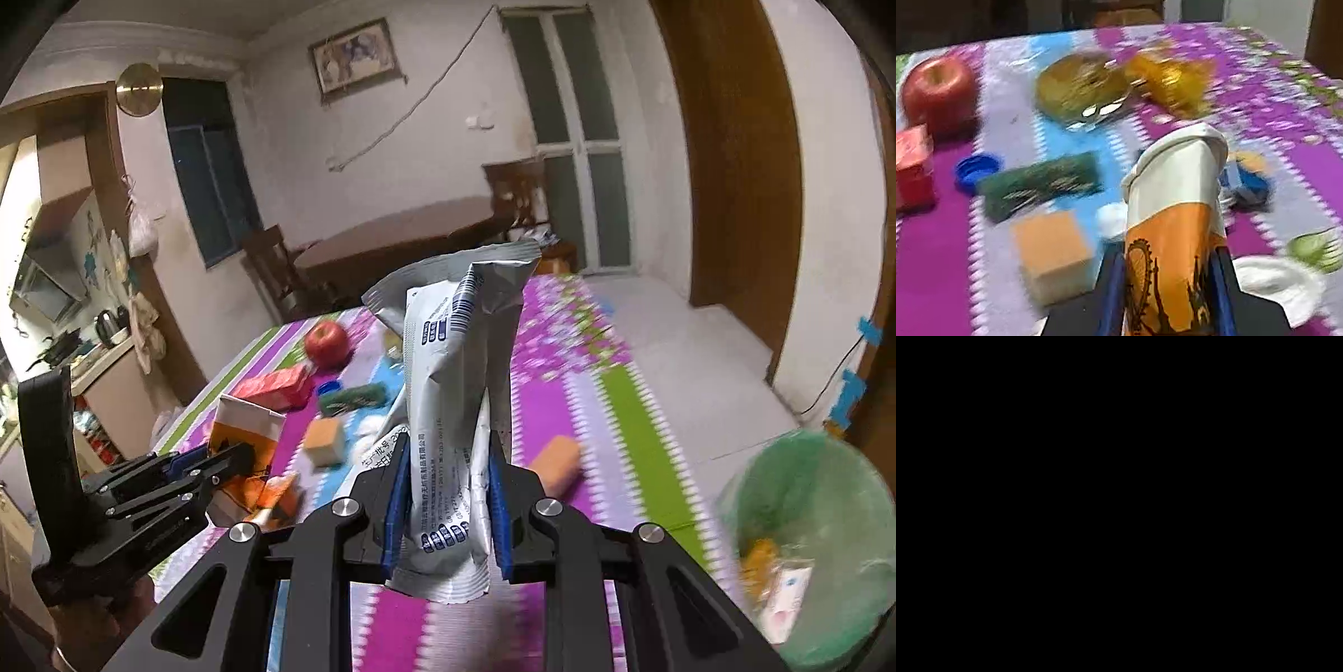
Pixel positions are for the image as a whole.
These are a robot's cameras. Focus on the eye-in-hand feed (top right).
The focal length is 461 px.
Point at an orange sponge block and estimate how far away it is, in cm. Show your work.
Pixel: (1056, 255)
Edges: (1019, 266), (1094, 246)
Size in pixels = sqrt((1094 - 1019)**2 + (266 - 246)**2) = 78 px
Actual size ~ 4.3 cm
Depth = focal length * actual size / size in pixels = 461 * 4.3 / 78 = 25.4 cm
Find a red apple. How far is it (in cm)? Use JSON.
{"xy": [938, 94], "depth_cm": 36.3}
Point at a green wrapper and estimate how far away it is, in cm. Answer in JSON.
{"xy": [1039, 182], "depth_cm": 32.3}
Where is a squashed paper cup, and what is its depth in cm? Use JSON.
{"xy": [1173, 259], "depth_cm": 10.1}
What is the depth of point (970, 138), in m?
0.394
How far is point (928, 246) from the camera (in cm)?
28.2
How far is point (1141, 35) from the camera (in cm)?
63.8
